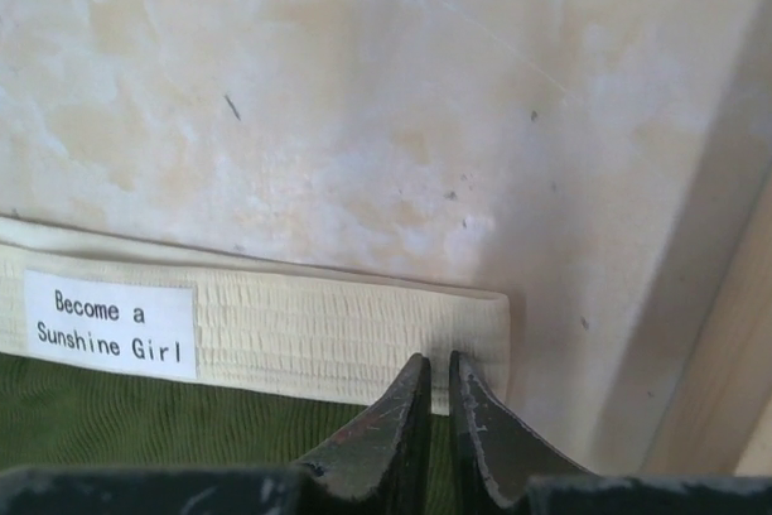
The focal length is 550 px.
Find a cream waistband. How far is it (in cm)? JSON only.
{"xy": [300, 332], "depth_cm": 15.8}
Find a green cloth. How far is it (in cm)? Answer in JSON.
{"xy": [15, 410], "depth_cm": 19.0}
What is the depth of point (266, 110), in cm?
15.0
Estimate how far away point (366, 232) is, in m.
0.151
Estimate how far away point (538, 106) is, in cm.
13.4
